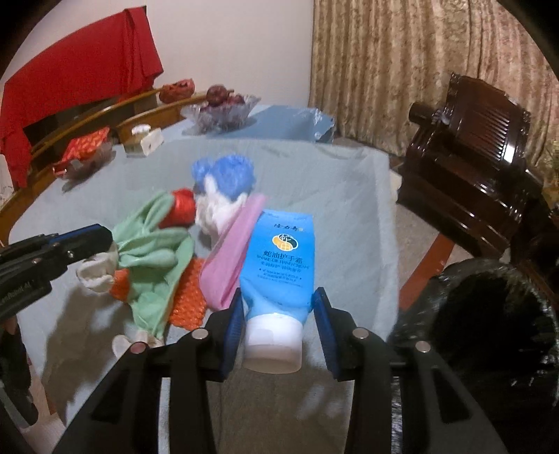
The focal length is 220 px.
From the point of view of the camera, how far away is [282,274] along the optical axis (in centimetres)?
12.6

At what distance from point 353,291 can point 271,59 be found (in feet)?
7.457

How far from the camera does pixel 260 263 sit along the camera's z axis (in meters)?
0.129

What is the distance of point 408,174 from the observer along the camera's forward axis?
1014 mm

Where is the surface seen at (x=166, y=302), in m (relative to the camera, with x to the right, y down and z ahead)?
(-0.094, 0.053, 0.155)

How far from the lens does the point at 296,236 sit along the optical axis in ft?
0.511

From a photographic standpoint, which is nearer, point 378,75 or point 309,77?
point 378,75

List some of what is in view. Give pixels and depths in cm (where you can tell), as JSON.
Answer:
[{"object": "red wad", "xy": [180, 209], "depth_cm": 23.5}, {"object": "blue plastic wad", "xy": [227, 174], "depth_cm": 27.0}, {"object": "blue hand-cream tube", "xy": [281, 265], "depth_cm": 13.2}, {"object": "black-lined trash bin", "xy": [489, 314]}, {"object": "pink sponge", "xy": [232, 251]}]

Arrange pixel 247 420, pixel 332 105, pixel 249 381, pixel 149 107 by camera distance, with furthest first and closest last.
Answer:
pixel 332 105
pixel 149 107
pixel 249 381
pixel 247 420

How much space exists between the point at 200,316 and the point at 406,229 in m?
1.119

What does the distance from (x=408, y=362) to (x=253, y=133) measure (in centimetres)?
62.4

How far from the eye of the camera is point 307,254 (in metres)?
0.144

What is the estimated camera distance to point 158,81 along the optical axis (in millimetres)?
1089

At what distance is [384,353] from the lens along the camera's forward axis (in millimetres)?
63

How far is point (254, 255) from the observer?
0.134 meters

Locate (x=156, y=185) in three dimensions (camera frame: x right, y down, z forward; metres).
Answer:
(-0.239, -0.101, 0.358)

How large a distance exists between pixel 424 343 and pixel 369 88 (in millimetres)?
2262

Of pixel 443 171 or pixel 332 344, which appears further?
pixel 443 171
